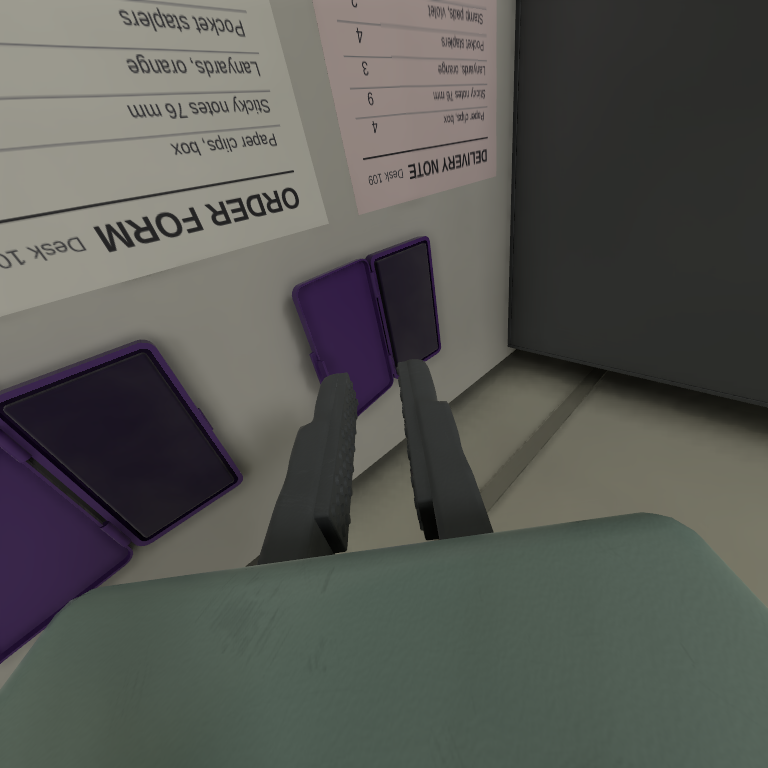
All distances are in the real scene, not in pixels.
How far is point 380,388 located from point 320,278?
0.095 metres

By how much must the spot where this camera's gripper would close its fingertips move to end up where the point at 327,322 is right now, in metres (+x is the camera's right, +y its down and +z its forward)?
(-0.030, -0.026, 0.044)

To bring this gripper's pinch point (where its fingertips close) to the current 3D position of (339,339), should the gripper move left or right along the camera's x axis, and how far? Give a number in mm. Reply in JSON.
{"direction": "left", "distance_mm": 24}

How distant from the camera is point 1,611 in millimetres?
123

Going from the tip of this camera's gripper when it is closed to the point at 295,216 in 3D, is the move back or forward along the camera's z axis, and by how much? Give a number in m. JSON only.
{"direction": "forward", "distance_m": 0.026}

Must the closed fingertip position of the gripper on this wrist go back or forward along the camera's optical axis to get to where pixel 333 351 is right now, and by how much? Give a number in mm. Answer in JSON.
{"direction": "forward", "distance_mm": 52}

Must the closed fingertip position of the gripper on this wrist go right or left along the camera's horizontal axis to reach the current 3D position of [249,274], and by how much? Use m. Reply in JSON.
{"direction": "left", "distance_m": 0.065}

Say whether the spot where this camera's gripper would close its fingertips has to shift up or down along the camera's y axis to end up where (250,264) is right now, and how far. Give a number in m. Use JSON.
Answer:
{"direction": "up", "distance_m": 0.050}

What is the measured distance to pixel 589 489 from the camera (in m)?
0.221

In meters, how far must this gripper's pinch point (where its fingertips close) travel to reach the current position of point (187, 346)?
0.093

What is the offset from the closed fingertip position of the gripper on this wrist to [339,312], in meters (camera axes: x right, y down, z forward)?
(-0.024, -0.033, 0.049)

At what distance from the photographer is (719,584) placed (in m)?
0.030

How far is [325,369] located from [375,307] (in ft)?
0.194

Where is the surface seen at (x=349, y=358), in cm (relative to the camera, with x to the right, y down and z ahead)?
(-2.3, -1.7, 19.8)

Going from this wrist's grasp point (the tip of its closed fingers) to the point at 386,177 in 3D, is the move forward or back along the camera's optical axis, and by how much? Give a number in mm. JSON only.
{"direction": "forward", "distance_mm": 54}

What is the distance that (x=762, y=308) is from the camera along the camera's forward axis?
7.69 inches

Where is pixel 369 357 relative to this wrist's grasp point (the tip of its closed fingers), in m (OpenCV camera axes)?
(-0.007, -0.008, 0.079)

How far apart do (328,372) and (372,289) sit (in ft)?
0.202

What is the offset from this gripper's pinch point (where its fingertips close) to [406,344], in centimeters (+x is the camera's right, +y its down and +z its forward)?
(2.1, -2.0, 9.9)

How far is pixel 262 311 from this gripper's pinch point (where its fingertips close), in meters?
0.075
